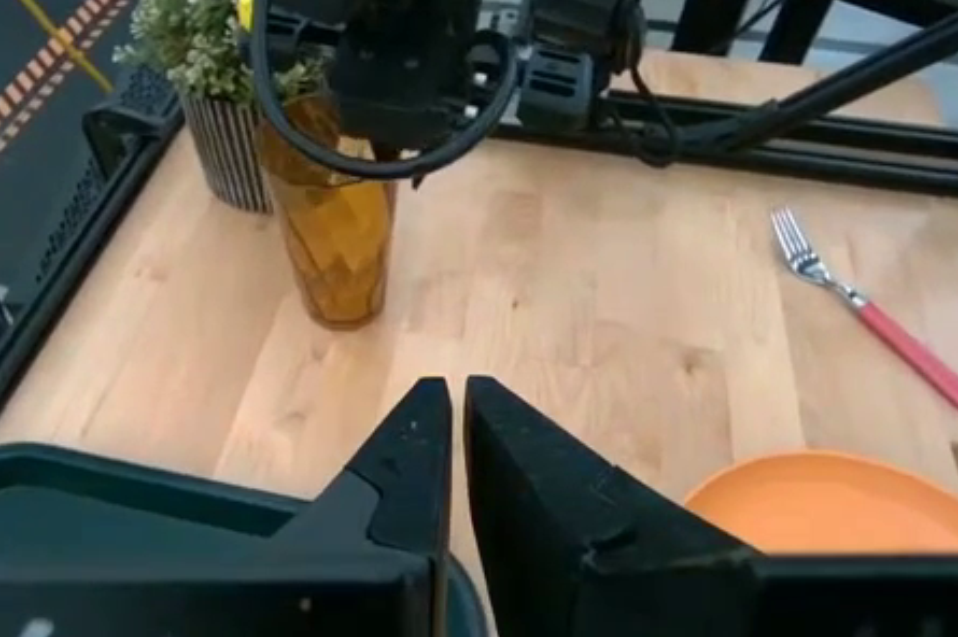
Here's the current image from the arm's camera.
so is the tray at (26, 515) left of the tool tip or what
yes

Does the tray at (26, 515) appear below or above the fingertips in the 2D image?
The tray at (26, 515) appears below the fingertips in the 2D image.

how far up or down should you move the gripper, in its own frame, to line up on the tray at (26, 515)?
The tray at (26, 515) is 0.22 m down.

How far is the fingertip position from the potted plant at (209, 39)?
It measures 0.41 m.

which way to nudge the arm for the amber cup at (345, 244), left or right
I'd say left.

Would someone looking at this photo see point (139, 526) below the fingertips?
Yes.

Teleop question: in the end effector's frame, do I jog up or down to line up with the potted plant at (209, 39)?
Go up.

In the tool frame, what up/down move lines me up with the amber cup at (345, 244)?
Shift 0.07 m down.

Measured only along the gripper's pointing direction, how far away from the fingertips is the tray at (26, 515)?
It's 0.25 m.

